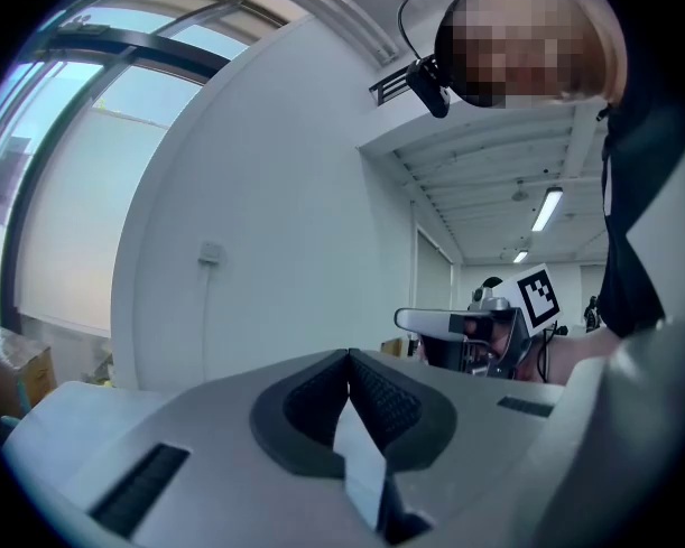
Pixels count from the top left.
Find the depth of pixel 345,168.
115.8 cm from the camera.
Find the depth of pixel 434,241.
297.6 cm from the camera.
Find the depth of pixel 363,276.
129.8 cm from the camera.
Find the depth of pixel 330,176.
104.5 cm from the camera.
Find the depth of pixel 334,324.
107.8 cm from the camera.
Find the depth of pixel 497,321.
14.3 cm from the camera.
